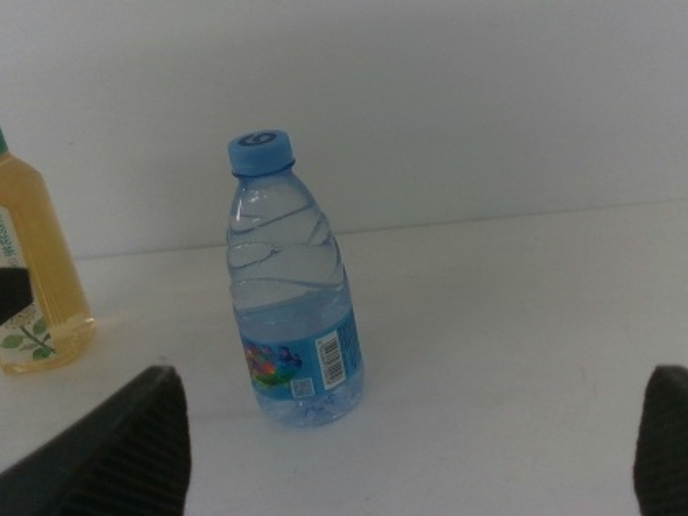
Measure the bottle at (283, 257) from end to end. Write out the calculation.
Actual size ≈ 16.5 cm
Edges: (261, 131), (313, 424)
Size in pixels = sqrt((313 - 261)^2 + (424 - 131)^2) = 298 px
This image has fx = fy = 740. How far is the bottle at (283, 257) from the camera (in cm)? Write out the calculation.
Distance from the camera = focal length * actual size / size in pixels = 740 * 16.5 / 298 = 41.0 cm
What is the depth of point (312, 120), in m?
0.63
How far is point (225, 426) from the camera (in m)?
0.43
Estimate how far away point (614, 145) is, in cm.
61.1
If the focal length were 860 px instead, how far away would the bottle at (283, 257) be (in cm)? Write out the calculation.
Distance from the camera = focal length * actual size / size in pixels = 860 * 16.5 / 298 = 47.6 cm
